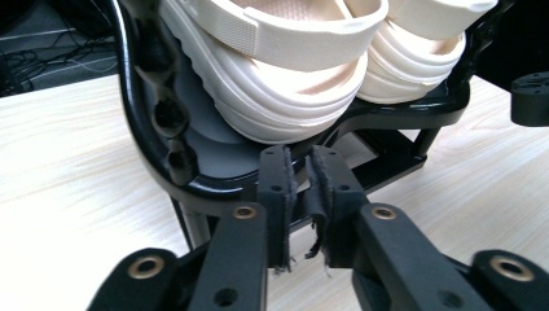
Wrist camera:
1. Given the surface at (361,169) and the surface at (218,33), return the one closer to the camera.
Looks like the surface at (218,33).
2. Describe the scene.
A dark gripper with two jaws points toward a glossy black rack holding a pair of cream-colored shoes with straps. The rack stands on a light wood-look surface. Some dark cables are visible in the upper left.
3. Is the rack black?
Yes, it's glossy black.
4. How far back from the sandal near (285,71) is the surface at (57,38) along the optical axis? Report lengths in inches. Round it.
61 in more distance.
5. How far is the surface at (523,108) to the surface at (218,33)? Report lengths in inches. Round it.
It comes to 7 in.
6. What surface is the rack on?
A light wood-grain surface
